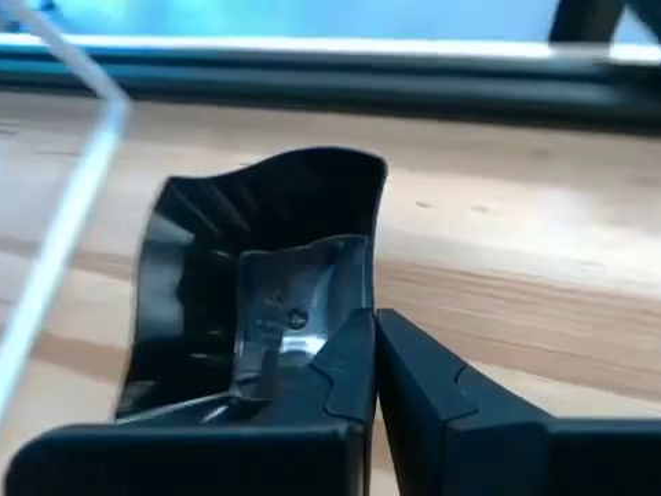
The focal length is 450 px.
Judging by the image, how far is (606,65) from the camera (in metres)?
0.170

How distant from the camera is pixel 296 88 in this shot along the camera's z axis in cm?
21.3

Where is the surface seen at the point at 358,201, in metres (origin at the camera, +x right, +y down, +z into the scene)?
(0.009, -0.015, 0.148)

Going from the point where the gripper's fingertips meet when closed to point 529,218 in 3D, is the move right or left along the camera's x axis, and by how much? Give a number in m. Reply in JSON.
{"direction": "right", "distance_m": 0.066}

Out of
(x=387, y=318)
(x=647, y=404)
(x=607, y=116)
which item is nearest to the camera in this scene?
(x=387, y=318)

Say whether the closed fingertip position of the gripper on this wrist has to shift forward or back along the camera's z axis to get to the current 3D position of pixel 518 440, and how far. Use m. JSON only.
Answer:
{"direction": "back", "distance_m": 0.071}

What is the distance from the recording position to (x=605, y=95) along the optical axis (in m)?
0.168

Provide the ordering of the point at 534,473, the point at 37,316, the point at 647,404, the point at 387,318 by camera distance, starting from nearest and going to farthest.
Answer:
the point at 534,473
the point at 387,318
the point at 647,404
the point at 37,316

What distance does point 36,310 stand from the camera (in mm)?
217

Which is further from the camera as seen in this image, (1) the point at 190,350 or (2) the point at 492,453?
(1) the point at 190,350

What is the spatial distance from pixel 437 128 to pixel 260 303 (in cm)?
10.9

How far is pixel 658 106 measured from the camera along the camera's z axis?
162mm

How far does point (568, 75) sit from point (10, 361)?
27.5cm

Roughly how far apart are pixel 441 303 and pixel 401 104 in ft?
0.303

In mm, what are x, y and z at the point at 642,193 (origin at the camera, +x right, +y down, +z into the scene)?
(119, -21, 168)

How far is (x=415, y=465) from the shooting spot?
71 millimetres

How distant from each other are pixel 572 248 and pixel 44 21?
24.2cm

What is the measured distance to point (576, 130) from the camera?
18.1 cm

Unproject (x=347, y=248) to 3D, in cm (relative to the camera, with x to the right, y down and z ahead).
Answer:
(0.6, 0.0, 15.2)

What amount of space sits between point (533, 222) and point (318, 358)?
0.130 meters

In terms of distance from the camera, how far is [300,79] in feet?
0.691

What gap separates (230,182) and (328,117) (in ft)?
0.259

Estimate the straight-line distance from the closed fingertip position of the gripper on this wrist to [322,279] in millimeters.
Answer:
46

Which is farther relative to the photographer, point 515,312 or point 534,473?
point 515,312

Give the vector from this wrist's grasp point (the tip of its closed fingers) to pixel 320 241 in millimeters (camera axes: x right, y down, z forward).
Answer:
(-16, -21, 46)

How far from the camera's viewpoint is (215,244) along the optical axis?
162 millimetres

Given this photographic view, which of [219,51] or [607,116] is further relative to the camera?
[219,51]
